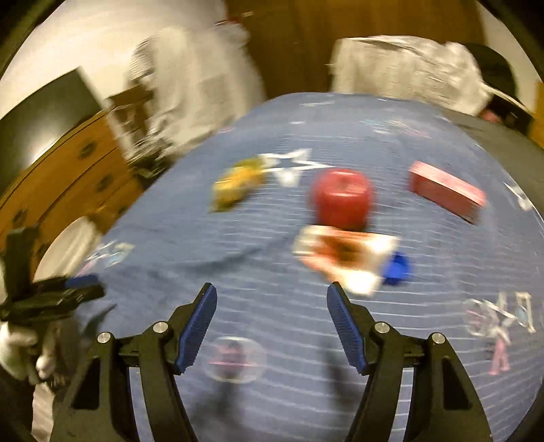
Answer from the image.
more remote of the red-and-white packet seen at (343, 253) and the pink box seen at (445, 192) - The pink box.
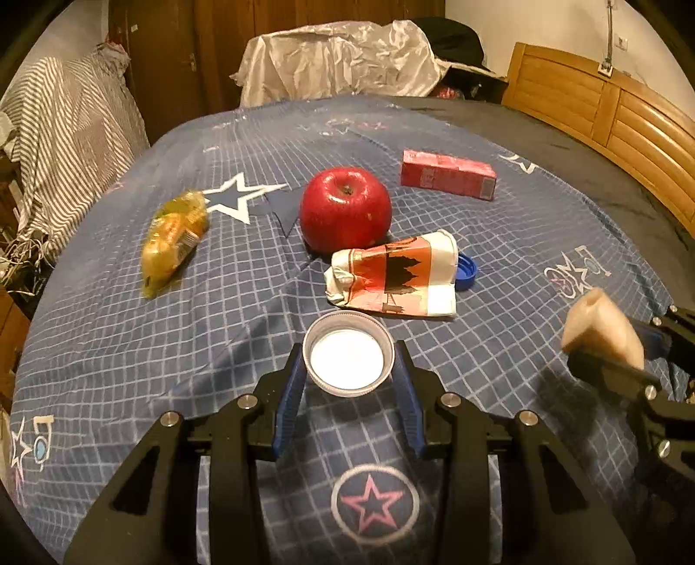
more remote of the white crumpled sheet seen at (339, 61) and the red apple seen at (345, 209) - The white crumpled sheet.
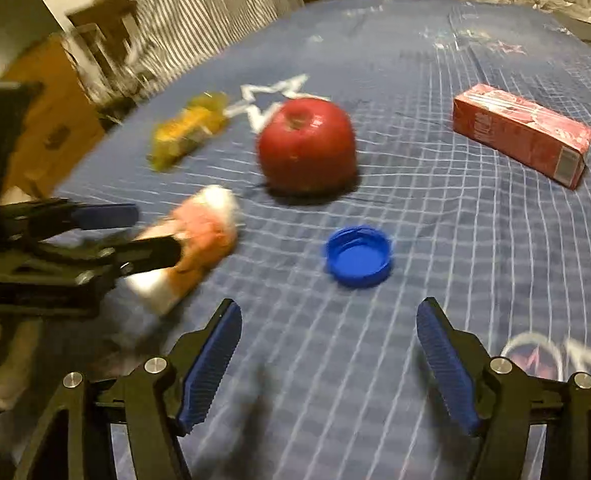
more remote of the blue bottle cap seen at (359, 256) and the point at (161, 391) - The blue bottle cap seen at (359, 256).
